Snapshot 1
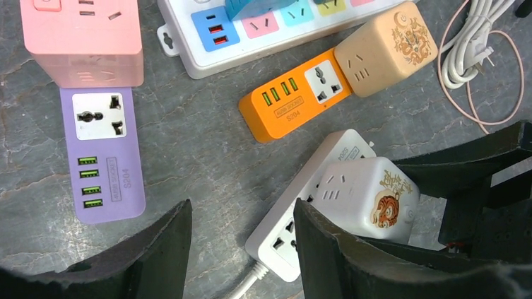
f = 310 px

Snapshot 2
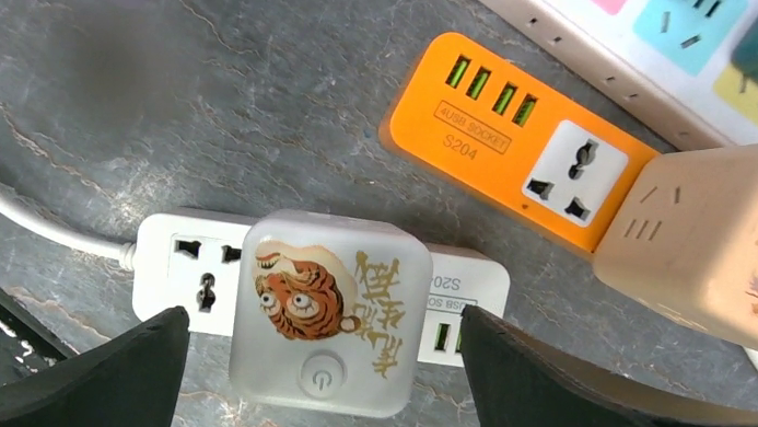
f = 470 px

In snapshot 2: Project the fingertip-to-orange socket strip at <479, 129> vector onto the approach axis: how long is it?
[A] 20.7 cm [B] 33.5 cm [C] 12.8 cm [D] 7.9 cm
D

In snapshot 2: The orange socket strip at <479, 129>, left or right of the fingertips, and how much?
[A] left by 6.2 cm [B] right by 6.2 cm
B

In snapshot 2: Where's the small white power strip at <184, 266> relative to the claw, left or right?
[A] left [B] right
A

